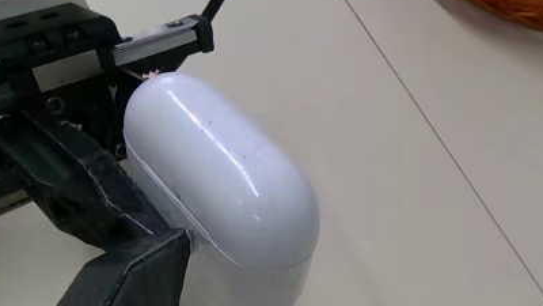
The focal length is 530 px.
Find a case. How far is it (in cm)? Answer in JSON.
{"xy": [224, 195], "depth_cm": 9.9}
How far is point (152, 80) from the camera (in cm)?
11.8
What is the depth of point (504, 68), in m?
0.434
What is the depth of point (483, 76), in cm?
42.2
